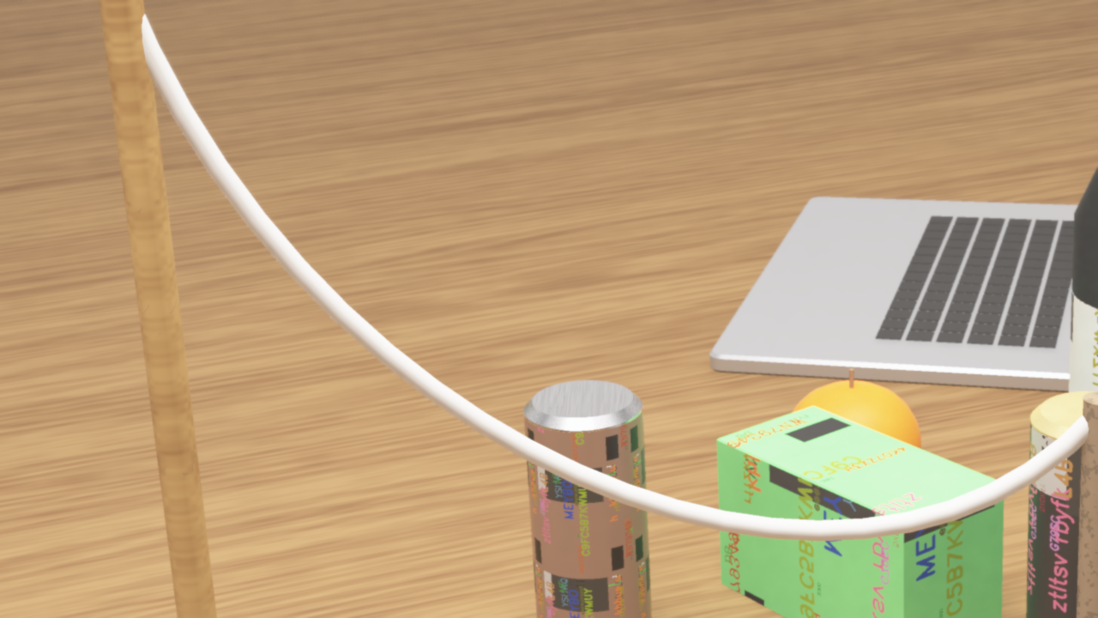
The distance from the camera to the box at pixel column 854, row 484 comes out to 0.97 m.
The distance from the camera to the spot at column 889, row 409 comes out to 1.10 m.
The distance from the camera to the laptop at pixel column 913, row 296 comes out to 1.41 m.
